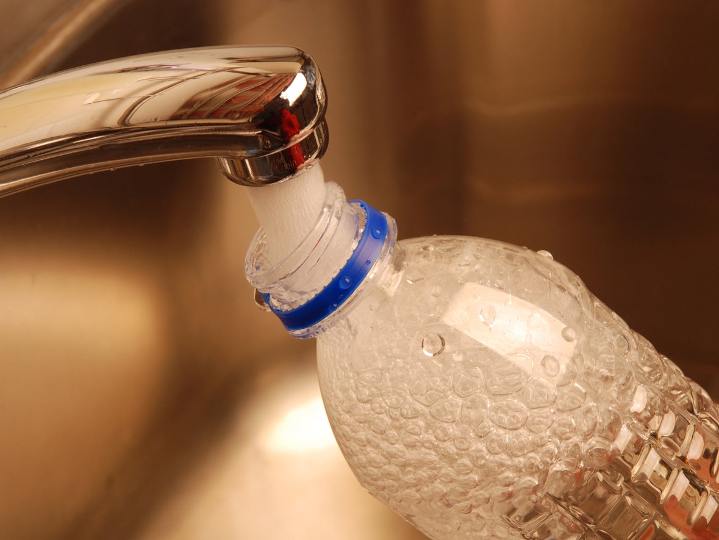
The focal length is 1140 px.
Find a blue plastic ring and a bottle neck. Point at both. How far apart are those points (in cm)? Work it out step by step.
Blue plastic ring: at (341, 278), depth ≈ 21.6 cm
Bottle neck: at (324, 265), depth ≈ 21.6 cm
Difference across the image ≈ 0.4 cm
Depth difference = 21.6 - 21.6 = 0.0 cm
Distance = √(difference across the image² + depth difference²) = √(0.4² + 0.0²) = 0.4 cm
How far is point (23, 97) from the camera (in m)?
0.187
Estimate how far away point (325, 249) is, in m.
0.215
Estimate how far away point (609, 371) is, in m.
0.248
